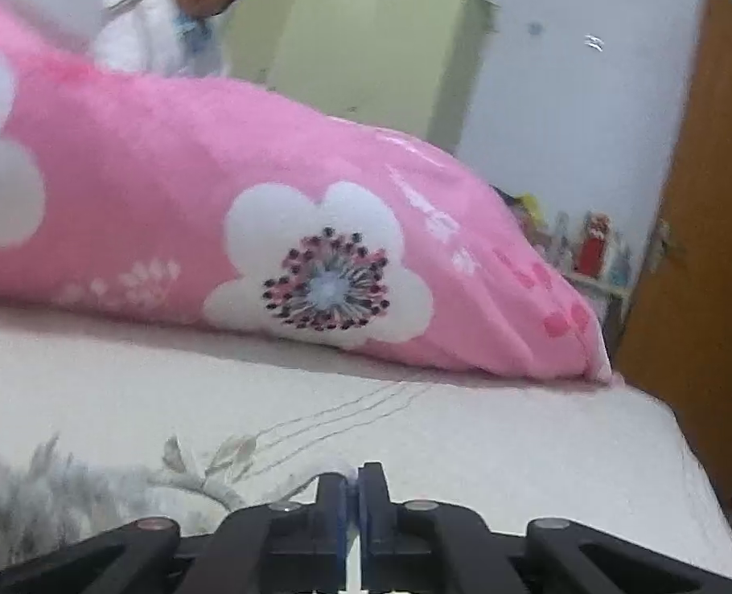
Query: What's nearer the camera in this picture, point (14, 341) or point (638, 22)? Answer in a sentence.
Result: Looking at point (14, 341) and point (638, 22), what sits nearer the lens is point (14, 341).
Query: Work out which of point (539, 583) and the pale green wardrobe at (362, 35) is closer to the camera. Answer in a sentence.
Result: In the depth comparison of point (539, 583) and the pale green wardrobe at (362, 35), the closer one is point (539, 583).
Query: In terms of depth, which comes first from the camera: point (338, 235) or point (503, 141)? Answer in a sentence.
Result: Between point (338, 235) and point (503, 141), the one closer to the camera is point (338, 235).
